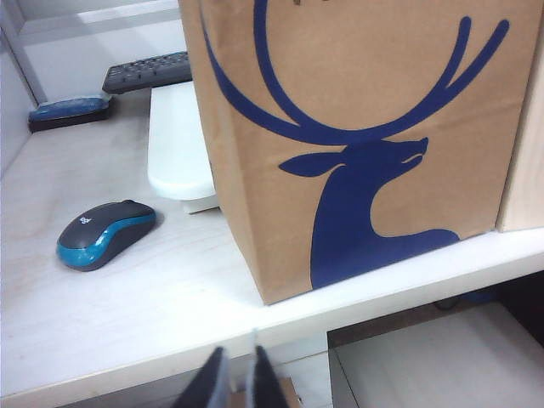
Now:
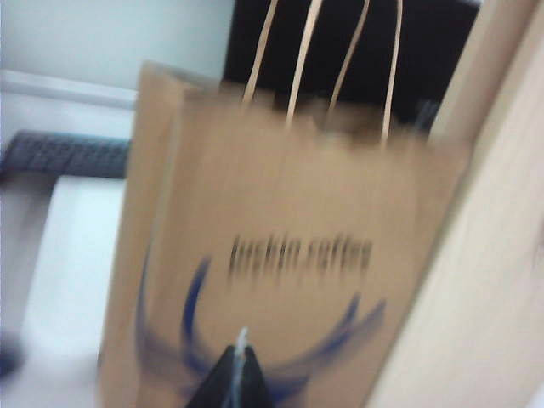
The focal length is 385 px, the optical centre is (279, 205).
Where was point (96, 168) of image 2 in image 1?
[180, 72]
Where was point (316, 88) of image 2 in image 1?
out of view
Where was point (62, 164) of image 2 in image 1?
[151, 76]
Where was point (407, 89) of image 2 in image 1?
out of view
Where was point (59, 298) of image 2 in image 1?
[172, 162]
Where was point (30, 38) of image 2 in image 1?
out of view
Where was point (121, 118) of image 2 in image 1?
hidden
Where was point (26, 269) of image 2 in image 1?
[147, 165]
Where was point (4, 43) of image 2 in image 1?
out of view
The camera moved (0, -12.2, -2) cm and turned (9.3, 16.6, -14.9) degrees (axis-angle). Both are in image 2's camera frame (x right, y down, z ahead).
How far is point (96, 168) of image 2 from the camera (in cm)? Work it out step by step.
Same point in image 1: (180, 72)
Lens distortion: small
Without the rotation = (180, 72) rotated by (-9.3, -16.6, 14.9) degrees = (91, 91)
Disparity in y = 91 - 168 = -77 px
Pixels from centre = 91 - 205 = -114 px
Depth = (focal length * move down - pixels from centre * move ahead) / disparity = (385 * (-12.2) - (-114) * (-2)) / (-77) = (-4697 - 228) / (-77) = -4925 / (-77) = 64.0 cm
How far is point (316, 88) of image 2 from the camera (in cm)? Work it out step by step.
Same point in image 1: out of view, so can't triangulate
Estimated depth: about 71.5 cm
